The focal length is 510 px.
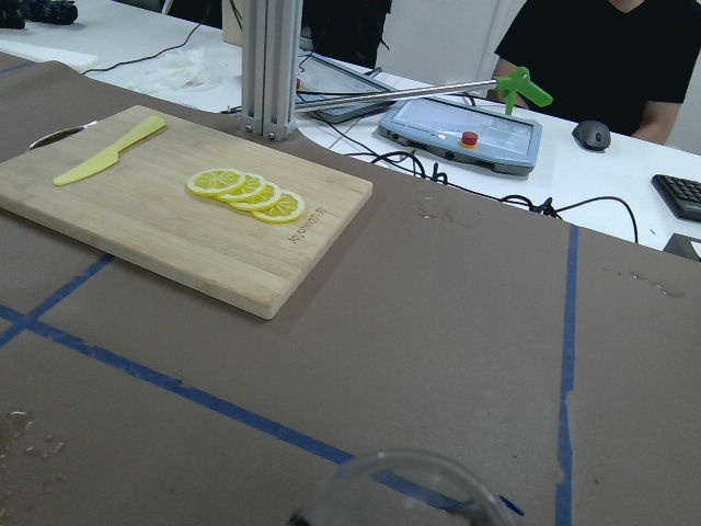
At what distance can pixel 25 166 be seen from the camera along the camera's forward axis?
50.4 cm

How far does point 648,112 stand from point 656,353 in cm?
113.6

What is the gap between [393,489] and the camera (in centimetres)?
31.2

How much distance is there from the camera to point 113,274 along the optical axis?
427 mm

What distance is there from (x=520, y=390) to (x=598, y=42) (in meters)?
1.255

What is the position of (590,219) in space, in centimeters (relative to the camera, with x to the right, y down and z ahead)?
(39.2, -6.8, 83.1)

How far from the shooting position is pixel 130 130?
58.8 centimetres

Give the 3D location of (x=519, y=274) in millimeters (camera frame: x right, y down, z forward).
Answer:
(169, 13, 511)

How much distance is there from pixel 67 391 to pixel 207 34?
1209mm

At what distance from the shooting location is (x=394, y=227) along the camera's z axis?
1.786 feet

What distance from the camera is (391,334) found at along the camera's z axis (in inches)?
16.50

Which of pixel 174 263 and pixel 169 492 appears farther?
pixel 174 263

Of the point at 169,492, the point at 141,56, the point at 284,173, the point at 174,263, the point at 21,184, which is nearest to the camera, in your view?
the point at 169,492

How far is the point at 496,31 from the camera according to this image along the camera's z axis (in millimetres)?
2228

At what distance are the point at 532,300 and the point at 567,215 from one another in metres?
0.409

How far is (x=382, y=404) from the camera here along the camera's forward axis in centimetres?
36.3

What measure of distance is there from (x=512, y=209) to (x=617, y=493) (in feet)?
1.153

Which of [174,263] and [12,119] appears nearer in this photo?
[174,263]

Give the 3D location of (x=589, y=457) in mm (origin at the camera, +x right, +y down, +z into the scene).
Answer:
(166, 137, 353)

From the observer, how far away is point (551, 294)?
19.40 inches

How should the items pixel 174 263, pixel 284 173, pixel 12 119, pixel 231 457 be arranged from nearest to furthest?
pixel 231 457, pixel 174 263, pixel 284 173, pixel 12 119

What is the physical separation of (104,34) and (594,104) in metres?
1.269
